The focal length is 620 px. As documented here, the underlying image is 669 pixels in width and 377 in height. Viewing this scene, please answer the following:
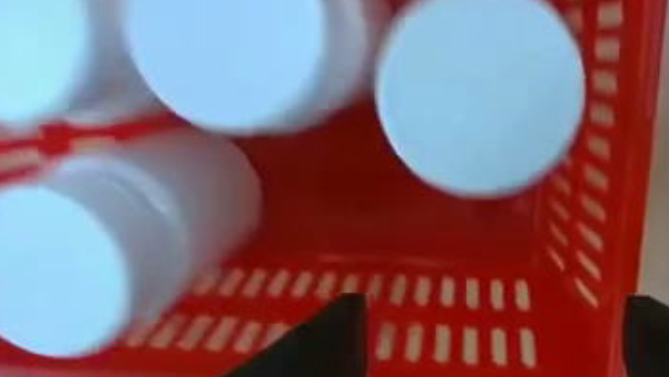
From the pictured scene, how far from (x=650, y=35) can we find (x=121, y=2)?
0.101 metres

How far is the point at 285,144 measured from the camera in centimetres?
19.3

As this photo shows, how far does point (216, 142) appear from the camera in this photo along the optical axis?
0.571ft

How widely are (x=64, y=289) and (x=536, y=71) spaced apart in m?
0.100

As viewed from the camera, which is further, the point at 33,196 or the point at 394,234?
the point at 394,234

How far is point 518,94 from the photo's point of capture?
108mm

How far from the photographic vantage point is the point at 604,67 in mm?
128

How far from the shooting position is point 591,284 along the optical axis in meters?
0.142

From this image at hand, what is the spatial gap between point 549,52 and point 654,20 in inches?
1.09

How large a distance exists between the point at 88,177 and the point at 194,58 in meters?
0.035

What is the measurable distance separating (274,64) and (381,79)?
19 mm

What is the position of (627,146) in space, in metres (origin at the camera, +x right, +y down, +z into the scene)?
(0.061, -0.009, 0.121)

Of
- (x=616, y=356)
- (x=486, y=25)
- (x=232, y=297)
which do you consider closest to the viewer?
(x=486, y=25)

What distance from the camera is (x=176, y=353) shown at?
6.14 inches

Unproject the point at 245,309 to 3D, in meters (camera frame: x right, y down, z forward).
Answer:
(-0.024, 0.033, 0.177)

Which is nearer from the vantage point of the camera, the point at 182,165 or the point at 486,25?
the point at 486,25

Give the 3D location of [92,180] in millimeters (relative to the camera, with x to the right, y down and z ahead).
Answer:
(-47, -1, 132)

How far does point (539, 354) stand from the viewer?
14.6 centimetres

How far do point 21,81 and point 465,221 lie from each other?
11.8 cm

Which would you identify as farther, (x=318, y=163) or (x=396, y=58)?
(x=318, y=163)

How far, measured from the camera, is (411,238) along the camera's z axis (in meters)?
0.190

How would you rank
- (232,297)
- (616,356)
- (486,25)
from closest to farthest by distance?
(486,25), (616,356), (232,297)

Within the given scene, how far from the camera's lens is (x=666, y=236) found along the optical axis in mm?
173
